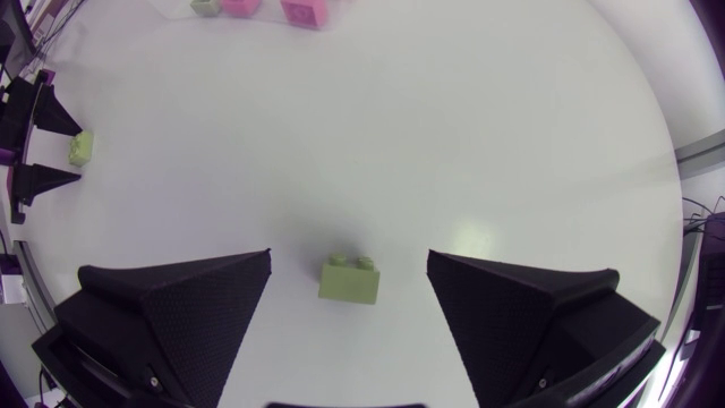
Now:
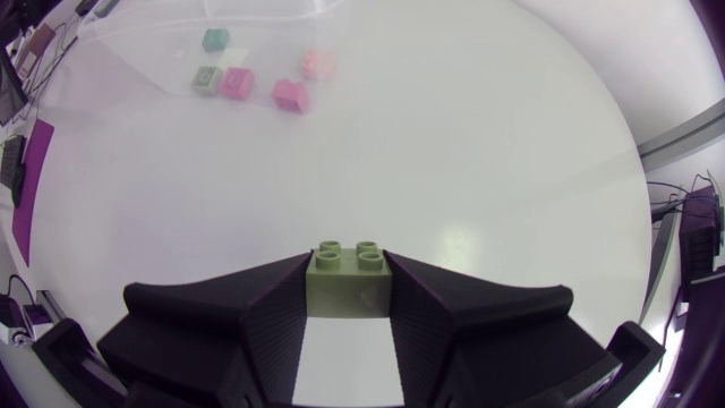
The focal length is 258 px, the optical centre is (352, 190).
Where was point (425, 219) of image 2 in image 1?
[471, 173]
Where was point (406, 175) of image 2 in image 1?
[448, 112]
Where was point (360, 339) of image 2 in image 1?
[364, 337]
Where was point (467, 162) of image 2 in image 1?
[521, 113]
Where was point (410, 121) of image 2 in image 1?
[454, 54]
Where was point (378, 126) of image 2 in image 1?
[415, 53]
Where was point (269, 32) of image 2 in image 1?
out of view
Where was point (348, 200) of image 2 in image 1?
[368, 133]
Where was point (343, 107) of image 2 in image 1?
[371, 28]
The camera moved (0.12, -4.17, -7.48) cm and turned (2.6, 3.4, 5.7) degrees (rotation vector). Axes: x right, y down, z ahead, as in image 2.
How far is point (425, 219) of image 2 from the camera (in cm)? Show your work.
In image 1: (471, 173)
Lens distortion: too large to triangulate
Depth by eye ~ 25.5 cm
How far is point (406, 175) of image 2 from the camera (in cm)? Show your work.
In image 1: (448, 112)
Lens distortion: too large to triangulate
Depth by eye ~ 26.4 cm
